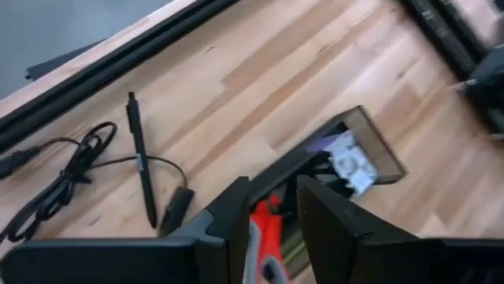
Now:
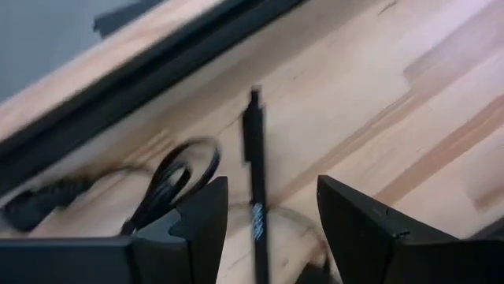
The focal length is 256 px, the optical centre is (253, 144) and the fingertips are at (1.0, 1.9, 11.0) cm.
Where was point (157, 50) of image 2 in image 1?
[77, 77]
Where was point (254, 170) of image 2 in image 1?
[136, 137]
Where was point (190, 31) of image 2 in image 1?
[95, 66]
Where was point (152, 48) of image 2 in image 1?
[74, 76]
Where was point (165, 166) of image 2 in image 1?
[85, 138]
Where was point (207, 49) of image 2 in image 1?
[108, 73]
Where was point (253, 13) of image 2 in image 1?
[133, 55]
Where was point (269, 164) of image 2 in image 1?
[146, 134]
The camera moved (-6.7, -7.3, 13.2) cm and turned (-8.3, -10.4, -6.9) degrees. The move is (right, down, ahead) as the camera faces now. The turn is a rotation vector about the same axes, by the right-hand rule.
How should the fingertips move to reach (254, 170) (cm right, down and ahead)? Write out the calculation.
Same point in image 1: (136, 137)
Lens distortion: small
With the camera's turn undone = (136, 137) rotated by (8.3, 10.4, 6.9) degrees = (191, 90)
Shift in y = 90 − 170 = -80 px
Pixels from centre = 90 − 144 = -54 px
Depth = (focal length × move down − pixels from centre × move ahead) ÷ shift = (256 × (-7.3) − (-54) × 13.2) ÷ (-80) = (-1868.8 − (-712.8)) ÷ (-80) = -1156 ÷ (-80) = 14.4 cm
Right of the camera = (x − centre x) × depth ÷ focal length = (254 − 253) × 14.4 ÷ 256 = 0.1 cm
Down from the camera = (y − centre y) × depth ÷ focal length = (170 − 144) × 14.4 ÷ 256 = 1.5 cm
From the fingertips = (right, down, depth) − fingertips = (0.1, 1.5, 14.4) − (1.0, 1.9, 11.0) = (-0.9, -0.4, 3.4) cm
If I closed now, would that point be between the fingertips? no
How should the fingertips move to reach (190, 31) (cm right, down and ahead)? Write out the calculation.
Same point in image 1: (95, 66)
Lens distortion: small, but the parallax is too slight for a reliable depth
Depth by eye ≈ 13.0 cm
Right of the camera = (x − centre x) × depth ÷ focal length = (190 − 253) × 13.0 ÷ 256 = -3.2 cm
Down from the camera = (y − centre y) × depth ÷ focal length = (31 − 144) × 13.0 ÷ 256 = -5.7 cm
From the fingertips = (right, down, depth) − fingertips = (-3.2, -5.7, 13.0) − (1.0, 1.9, 11.0) = (-4.2, -7.6, 2.0) cm
If I closed now, would that point be between the fingertips? no
